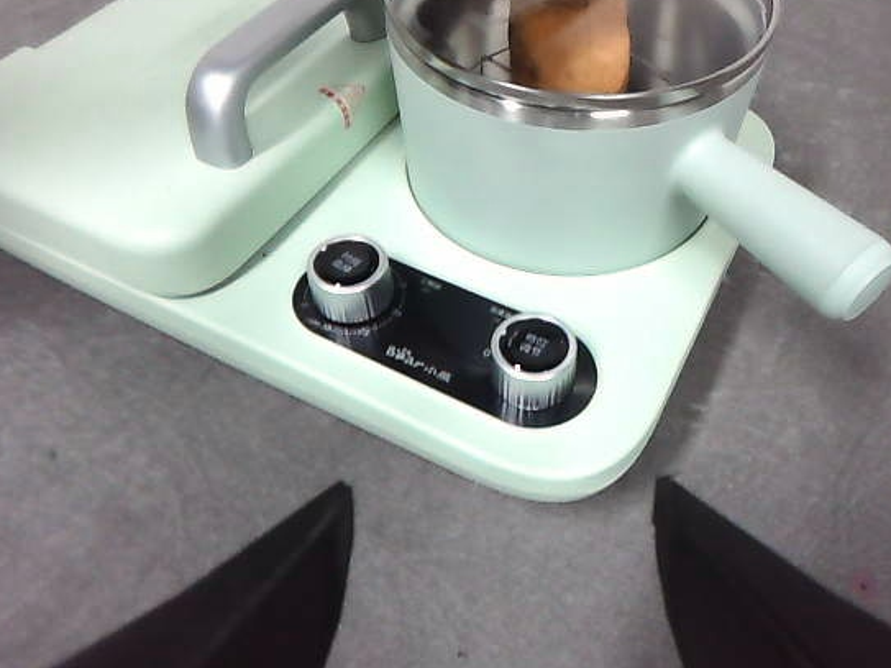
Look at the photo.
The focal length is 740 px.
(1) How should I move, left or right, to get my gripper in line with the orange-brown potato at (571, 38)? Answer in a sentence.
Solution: Measured against the claw, the orange-brown potato at (571, 38) lies right.
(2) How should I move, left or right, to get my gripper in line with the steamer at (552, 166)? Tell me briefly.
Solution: Measured against the claw, the steamer at (552, 166) lies right.
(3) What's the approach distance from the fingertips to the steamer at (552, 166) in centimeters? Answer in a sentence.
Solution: Depth-wise, along the approach, the steamer at (552, 166) lies in front of the fingers by 17.9 centimeters.
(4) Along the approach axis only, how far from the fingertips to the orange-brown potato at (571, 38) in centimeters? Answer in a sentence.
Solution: The fingertips would come level with the orange-brown potato at (571, 38) after a forward move of 22.1 centimeters.
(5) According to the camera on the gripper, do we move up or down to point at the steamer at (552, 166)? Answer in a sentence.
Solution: In the wrist camera image, pointing straight at the steamer at (552, 166) requires the gripper to move up.
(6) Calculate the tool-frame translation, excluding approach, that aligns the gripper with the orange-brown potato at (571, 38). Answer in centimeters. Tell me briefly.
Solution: Move 2.9 centimeters to the right and 7.3 centimeters up.
